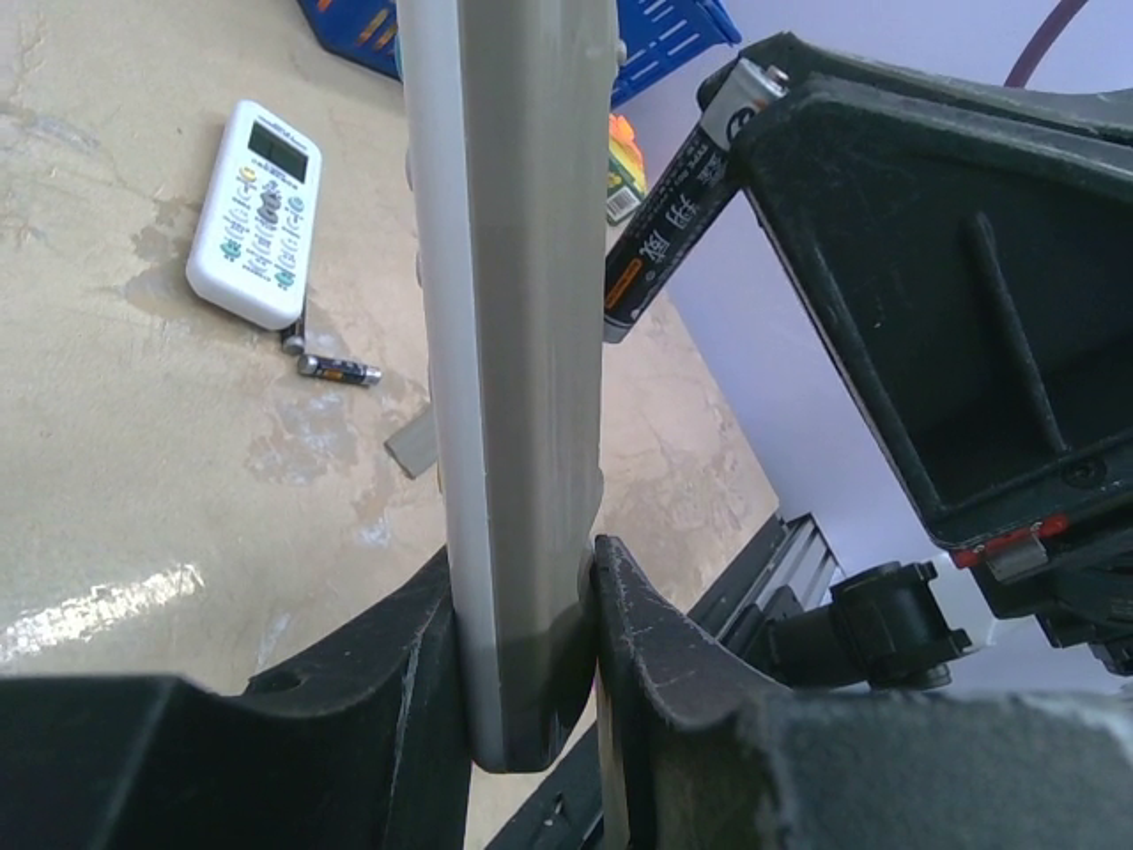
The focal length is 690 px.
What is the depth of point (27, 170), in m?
0.26
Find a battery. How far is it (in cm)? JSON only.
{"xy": [694, 186], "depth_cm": 9.0}
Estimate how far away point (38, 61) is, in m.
0.29
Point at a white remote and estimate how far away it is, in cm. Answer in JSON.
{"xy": [250, 257], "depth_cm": 30.3}
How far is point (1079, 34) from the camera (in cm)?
62.6
